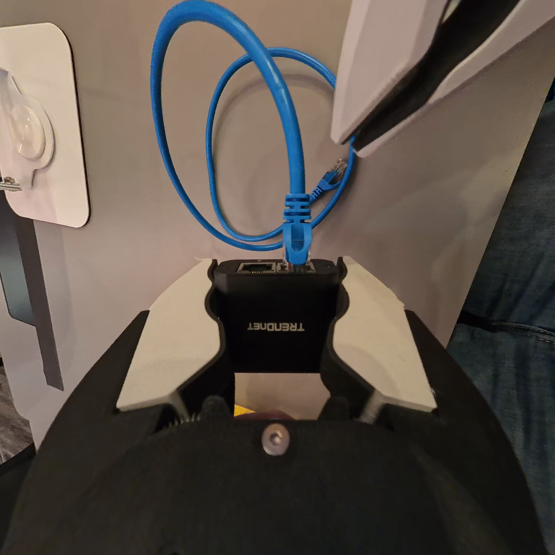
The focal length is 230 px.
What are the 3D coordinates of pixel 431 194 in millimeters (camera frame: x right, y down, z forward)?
(130, -71, 198)

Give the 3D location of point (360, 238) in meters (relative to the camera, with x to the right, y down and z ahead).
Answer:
(0.080, -0.038, 0.224)

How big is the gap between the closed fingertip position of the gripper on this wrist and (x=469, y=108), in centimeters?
19.0

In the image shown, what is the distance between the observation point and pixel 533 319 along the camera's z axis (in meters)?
0.228

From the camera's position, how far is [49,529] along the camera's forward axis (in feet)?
0.134

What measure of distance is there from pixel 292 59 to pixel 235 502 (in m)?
0.283

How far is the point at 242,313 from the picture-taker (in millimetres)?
101

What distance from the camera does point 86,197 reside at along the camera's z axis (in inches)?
12.22

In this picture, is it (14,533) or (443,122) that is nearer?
(14,533)

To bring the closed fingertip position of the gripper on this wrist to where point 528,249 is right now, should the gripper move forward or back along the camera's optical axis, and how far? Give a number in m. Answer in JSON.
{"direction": "forward", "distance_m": 0.075}

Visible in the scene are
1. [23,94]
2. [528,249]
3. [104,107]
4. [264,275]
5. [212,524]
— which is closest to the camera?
[212,524]

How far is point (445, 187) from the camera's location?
0.635 ft

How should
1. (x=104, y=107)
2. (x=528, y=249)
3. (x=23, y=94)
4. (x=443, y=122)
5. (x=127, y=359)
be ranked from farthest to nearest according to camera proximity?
1. (x=23, y=94)
2. (x=104, y=107)
3. (x=528, y=249)
4. (x=443, y=122)
5. (x=127, y=359)

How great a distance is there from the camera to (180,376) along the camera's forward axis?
65mm

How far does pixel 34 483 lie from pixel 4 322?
0.642 m

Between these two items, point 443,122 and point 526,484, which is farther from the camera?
point 443,122

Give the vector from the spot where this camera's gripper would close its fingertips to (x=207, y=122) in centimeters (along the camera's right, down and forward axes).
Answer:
(-6.8, -14.1, 8.5)

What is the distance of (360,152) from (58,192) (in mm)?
417

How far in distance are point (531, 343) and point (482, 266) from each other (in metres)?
0.085

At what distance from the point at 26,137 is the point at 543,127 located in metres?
0.584

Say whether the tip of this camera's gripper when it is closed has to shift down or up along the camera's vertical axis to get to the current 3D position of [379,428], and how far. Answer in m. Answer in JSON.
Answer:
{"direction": "down", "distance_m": 0.043}

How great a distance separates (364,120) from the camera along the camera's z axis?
0.223ft

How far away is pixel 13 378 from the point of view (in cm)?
50.6

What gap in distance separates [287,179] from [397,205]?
104 millimetres

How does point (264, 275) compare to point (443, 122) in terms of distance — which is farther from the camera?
point (443, 122)

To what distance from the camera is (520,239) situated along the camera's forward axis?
21.9 centimetres

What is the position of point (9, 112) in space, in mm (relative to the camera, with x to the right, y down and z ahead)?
(-351, -216, 305)
